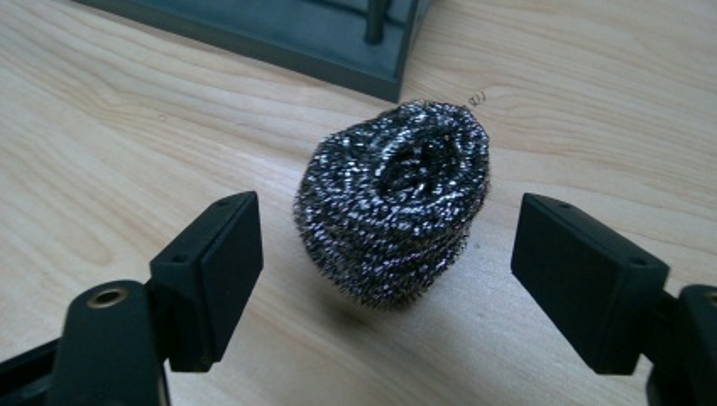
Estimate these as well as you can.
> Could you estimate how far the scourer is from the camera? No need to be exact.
10 cm.
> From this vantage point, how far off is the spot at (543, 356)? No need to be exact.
13 cm.
